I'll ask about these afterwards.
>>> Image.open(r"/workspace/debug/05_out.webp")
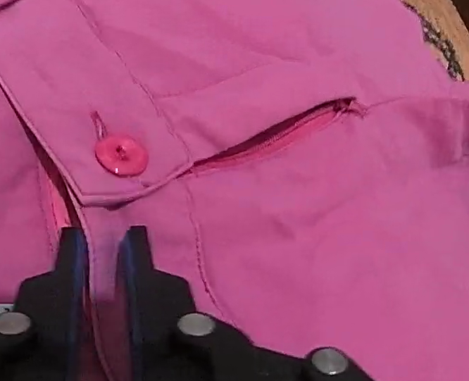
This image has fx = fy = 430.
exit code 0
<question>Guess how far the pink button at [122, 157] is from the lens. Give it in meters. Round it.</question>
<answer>0.13</answer>
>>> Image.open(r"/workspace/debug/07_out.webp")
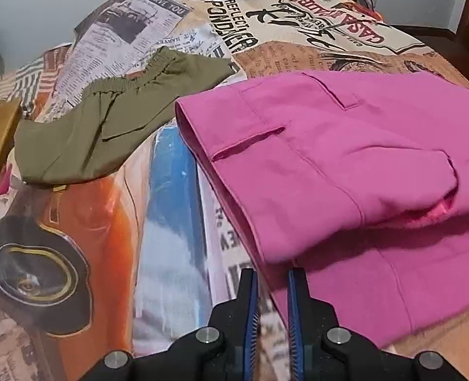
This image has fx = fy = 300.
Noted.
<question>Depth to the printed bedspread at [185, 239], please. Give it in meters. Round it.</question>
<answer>0.17</answer>
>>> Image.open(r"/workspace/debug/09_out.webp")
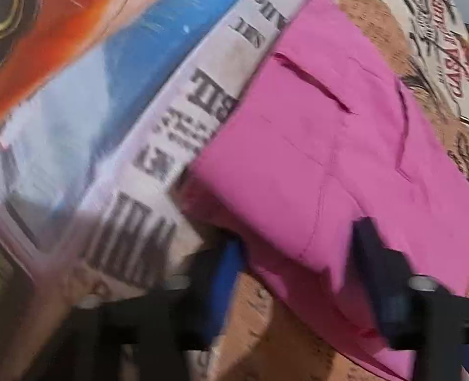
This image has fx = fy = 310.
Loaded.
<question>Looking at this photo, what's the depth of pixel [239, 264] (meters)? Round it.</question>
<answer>0.11</answer>
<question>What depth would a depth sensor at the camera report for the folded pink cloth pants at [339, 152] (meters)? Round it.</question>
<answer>0.13</answer>
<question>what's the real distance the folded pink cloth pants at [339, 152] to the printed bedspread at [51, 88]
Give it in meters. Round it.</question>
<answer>0.13</answer>
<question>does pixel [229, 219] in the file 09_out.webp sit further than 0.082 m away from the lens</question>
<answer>Yes.</answer>
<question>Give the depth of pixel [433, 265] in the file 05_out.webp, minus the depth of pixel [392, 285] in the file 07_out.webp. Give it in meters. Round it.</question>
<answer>0.06</answer>
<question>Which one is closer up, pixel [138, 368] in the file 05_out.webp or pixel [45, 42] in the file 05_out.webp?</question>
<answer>pixel [138, 368] in the file 05_out.webp</answer>
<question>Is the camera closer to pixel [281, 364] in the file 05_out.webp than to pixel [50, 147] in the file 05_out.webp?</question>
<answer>Yes.</answer>
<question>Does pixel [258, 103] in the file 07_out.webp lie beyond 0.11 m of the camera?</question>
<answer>Yes.</answer>
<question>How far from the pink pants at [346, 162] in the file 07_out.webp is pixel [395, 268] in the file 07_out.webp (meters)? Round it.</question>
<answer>0.06</answer>
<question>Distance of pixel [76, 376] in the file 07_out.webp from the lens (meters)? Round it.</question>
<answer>0.18</answer>
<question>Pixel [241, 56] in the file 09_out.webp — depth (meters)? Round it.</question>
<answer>0.15</answer>
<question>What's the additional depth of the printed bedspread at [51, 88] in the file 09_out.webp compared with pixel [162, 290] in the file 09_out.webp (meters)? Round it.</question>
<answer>0.03</answer>
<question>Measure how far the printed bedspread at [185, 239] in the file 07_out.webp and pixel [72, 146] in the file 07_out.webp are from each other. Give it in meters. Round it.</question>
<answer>0.27</answer>
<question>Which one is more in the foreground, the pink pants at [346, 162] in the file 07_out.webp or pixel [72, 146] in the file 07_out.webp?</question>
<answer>pink pants at [346, 162] in the file 07_out.webp</answer>
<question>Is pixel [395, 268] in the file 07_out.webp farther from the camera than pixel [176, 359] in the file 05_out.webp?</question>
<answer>Yes.</answer>
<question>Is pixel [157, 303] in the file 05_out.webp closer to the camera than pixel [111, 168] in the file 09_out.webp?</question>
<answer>Yes.</answer>
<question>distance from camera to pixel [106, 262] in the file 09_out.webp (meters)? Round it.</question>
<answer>0.10</answer>
